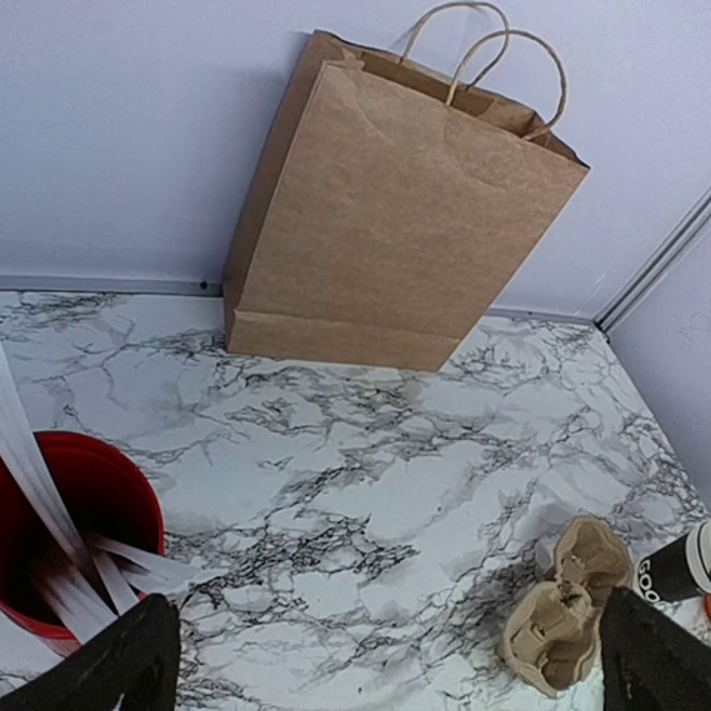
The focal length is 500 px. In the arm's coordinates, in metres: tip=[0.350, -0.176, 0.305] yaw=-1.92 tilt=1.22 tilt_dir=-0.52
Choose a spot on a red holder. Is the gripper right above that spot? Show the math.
Red holder: at (12, 519)
Going straight down, the gripper lands at: (214, 698)
Offset right in the image ≈ -0.149 m
Offset up in the image ≈ 0.067 m
Image right, in the arm's axes = (cos(yaw), sin(yaw)) = (cos(-1.92), sin(-1.92)) = (-0.342, -0.940)
Image up, in the arm's axes = (-sin(yaw), cos(yaw)) = (0.940, -0.342)
Move = offset right · image right + offset up · image up = -0.149 · (-0.342, -0.940) + 0.067 · (0.940, -0.342) = (0.114, 0.117) m
Target = tip + move = (0.350, -0.176) + (0.114, 0.117) = (0.464, -0.059) m
Distance to move = √(0.114² + 0.117²) = 0.163 m
Lined up (within 0.02 m)? 0.163 ≥ 0.02, so no
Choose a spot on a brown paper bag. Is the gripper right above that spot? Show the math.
Brown paper bag: at (397, 222)
Going straight down, the gripper lands at: (214, 698)
Offset right in the image ≈ 0.058 m
Offset up in the image ≈ 0.343 m
Image right, in the arm's axes = (cos(yaw), sin(yaw)) = (cos(-1.92), sin(-1.92)) = (-0.342, -0.940)
Image up, in the arm's axes = (-sin(yaw), cos(yaw)) = (0.940, -0.342)
Move = offset right · image right + offset up · image up = 0.058 · (-0.342, -0.940) + 0.343 · (0.940, -0.342) = (0.303, -0.172) m
Target = tip + move = (0.350, -0.176) + (0.303, -0.172) = (0.653, -0.348) m
Distance to move = √(0.303² + (-0.172)²) = 0.348 m
Lined up (within 0.02 m)? 0.348 ≥ 0.02, so no
